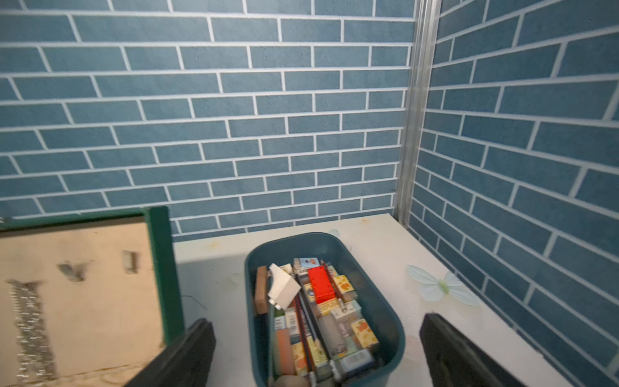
Q: Could you tell me how far to the left or right the box near (319, 245) is from the fingers (inches)?
A: right: 0.4 in
Q: From the camera, how far is the box near (319, 245)?
A: 16.7 in B: 7.9 in
A: A
